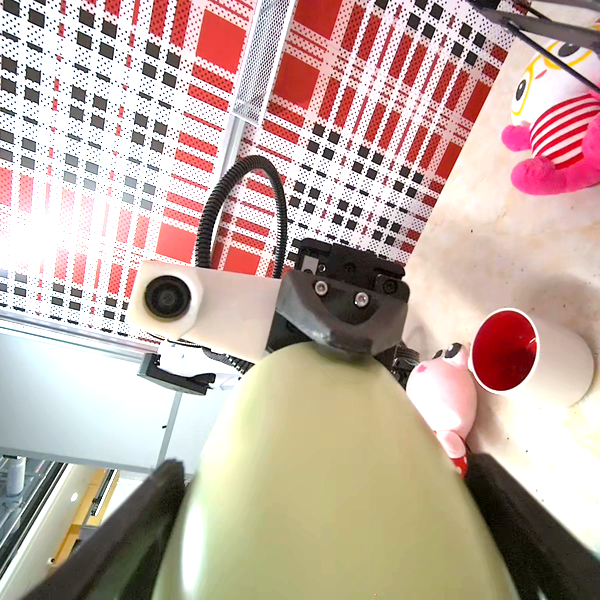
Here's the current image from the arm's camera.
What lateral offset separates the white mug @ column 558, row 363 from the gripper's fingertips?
21.5cm right
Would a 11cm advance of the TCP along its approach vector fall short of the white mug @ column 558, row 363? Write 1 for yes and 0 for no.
1
